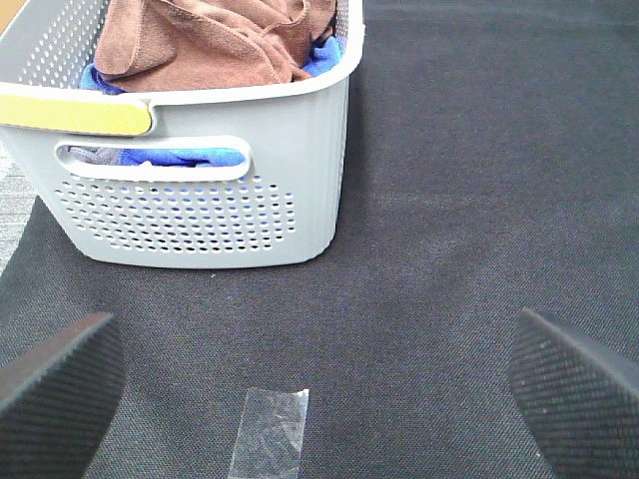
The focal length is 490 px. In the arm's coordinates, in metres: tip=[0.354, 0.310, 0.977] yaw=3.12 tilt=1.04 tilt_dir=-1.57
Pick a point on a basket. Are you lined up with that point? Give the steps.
Basket: at (199, 215)
Spot straight below the gripper: below the picture
Error right in the picture ≈ -0.089 m
Error up in the picture ≈ 0.176 m
Picture right, in the arm's axes = (cos(yaw), sin(yaw)) = (cos(3.12), sin(3.12)) = (-1.000, 0.022)
Picture up, in the arm's axes = (-sin(yaw), cos(yaw)) = (-0.022, -1.000)
Move = error right × picture right + error up × picture up = -0.089 × (-1.000, 0.022) + 0.176 × (-0.022, -1.000) = (0.085, -0.178) m
Goal = tip + move = (0.354, 0.310) + (0.085, -0.178) = (0.439, 0.132) m
Length of the move = √(0.085² + (-0.178)²) = 0.197 m
Lined up (within 0.02 m)? 0.197 ≥ 0.02, so no
